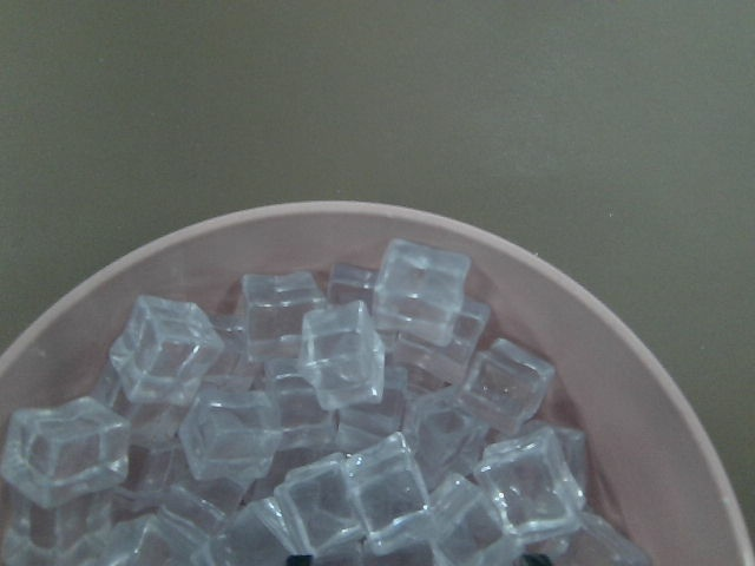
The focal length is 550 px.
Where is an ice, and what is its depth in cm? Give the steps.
Location: (66, 453)
Endpoints: (56, 408), (73, 497)
Span in pixels = sqrt((73 - 56)**2 + (497 - 408)**2) = 91 px
Physical span ~ 2.4 cm
Depth = focal length * physical span / span in pixels = 550 * 2.4 / 91 = 14.5 cm
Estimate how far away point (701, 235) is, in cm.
25.9
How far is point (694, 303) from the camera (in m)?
0.249
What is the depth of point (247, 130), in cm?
26.7
